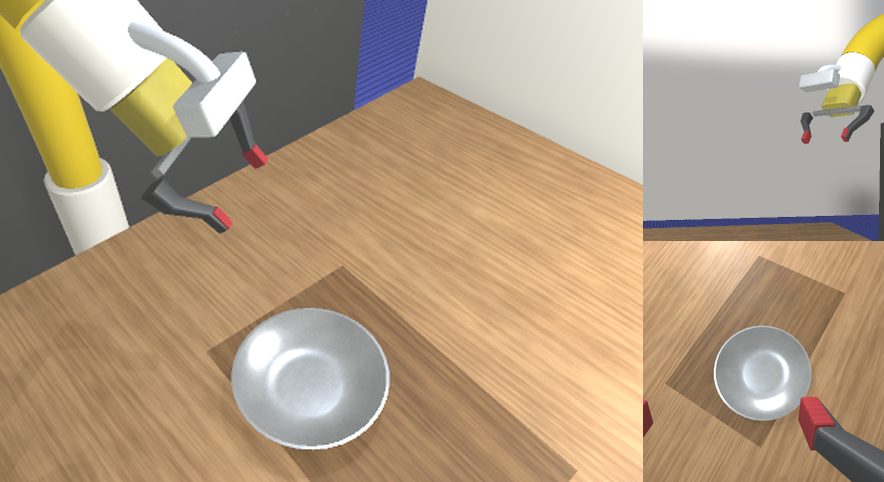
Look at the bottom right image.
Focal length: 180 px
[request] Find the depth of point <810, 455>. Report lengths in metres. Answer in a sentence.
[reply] From the viewpoint of this photo, point <810, 455> is 0.285 metres away.
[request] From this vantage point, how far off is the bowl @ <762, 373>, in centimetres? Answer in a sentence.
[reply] The camera sees the bowl @ <762, 373> at a depth of 31.6 centimetres.
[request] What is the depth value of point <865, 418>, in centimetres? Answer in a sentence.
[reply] The range from the camera to point <865, 418> is 30.3 centimetres.
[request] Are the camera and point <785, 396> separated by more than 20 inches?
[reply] no
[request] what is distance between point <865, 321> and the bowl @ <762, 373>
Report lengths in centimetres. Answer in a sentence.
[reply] As the crow flies, point <865, 321> to the bowl @ <762, 373> is 22.2 centimetres.
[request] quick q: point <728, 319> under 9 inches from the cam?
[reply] no
